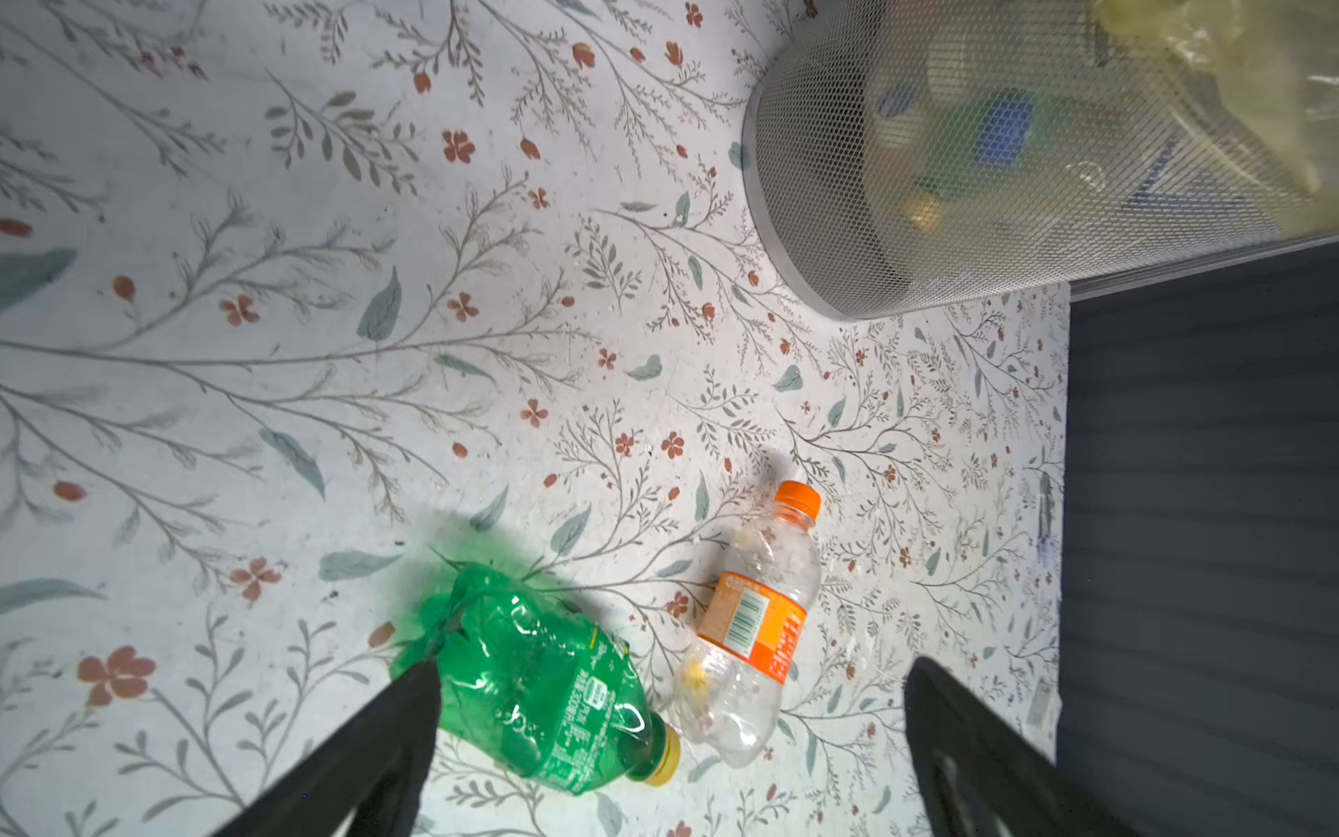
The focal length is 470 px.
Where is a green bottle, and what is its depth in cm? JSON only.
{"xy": [541, 687], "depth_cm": 21.1}
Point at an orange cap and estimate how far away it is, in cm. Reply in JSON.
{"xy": [797, 495], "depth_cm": 30.8}
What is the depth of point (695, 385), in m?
0.320
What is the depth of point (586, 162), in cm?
28.5
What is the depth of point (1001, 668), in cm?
52.5
